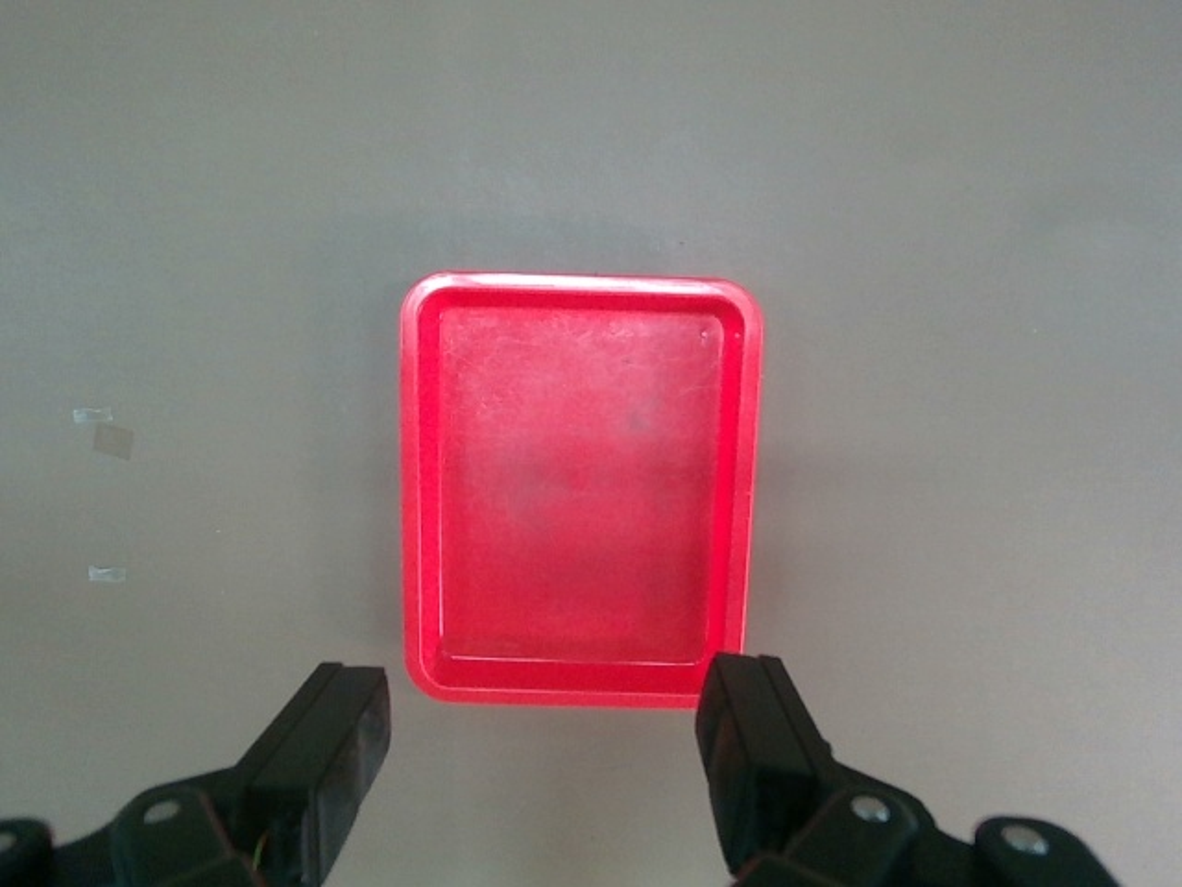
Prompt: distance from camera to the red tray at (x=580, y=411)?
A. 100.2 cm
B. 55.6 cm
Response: B. 55.6 cm

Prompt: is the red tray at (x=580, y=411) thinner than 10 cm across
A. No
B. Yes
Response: A. No

